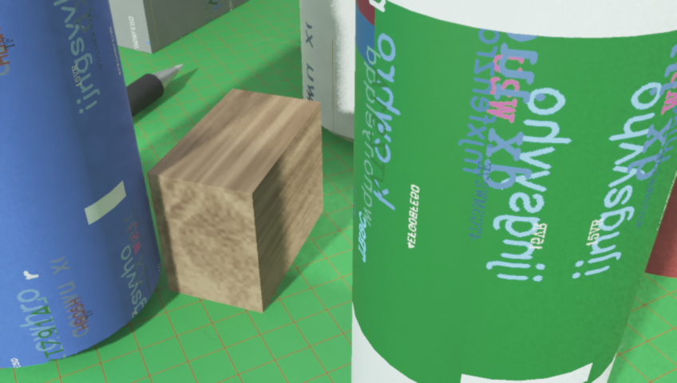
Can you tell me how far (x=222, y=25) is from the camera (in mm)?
402

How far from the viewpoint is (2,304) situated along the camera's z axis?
0.561 ft

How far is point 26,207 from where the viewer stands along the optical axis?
15.9 cm

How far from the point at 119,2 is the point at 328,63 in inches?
5.92

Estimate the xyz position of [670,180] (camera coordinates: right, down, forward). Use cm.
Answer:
(5.5, -0.2, 11.4)

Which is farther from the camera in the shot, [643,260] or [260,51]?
[260,51]

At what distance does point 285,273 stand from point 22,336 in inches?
3.13

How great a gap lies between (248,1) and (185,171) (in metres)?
0.27

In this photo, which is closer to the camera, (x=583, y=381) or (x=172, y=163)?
(x=583, y=381)

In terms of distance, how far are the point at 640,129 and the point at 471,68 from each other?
1.06 inches

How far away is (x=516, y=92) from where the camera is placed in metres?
0.10

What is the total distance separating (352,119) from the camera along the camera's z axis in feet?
0.91

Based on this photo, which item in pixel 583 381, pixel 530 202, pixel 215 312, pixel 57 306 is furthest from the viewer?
pixel 215 312

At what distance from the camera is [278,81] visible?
13.41 inches

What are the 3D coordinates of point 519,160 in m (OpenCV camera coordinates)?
(0.027, -0.005, 0.101)

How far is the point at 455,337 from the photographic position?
12.5 centimetres

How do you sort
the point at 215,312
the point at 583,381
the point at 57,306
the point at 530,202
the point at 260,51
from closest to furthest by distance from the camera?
the point at 530,202
the point at 583,381
the point at 57,306
the point at 215,312
the point at 260,51

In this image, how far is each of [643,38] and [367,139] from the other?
0.05m

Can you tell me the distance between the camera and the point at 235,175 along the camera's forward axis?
0.19 meters

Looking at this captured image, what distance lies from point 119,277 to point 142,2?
0.681 ft

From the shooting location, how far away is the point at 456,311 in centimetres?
12.1

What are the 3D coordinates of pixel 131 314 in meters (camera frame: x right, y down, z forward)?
(-0.060, 0.036, 0.198)

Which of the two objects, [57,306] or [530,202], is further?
[57,306]
